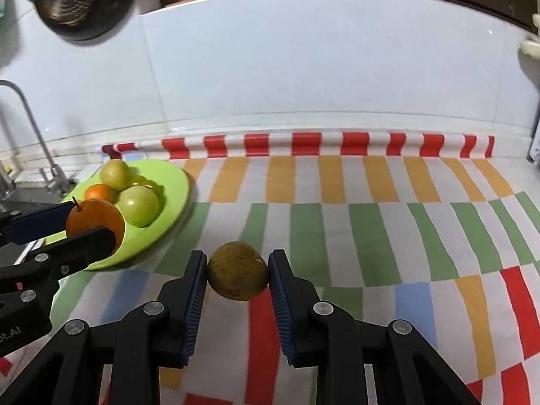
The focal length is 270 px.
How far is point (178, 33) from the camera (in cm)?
33.7
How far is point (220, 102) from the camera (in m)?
0.395
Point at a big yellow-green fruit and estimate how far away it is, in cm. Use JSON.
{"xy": [237, 272], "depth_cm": 10.8}
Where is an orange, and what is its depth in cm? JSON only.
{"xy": [93, 213], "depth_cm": 14.3}
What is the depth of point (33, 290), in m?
0.082
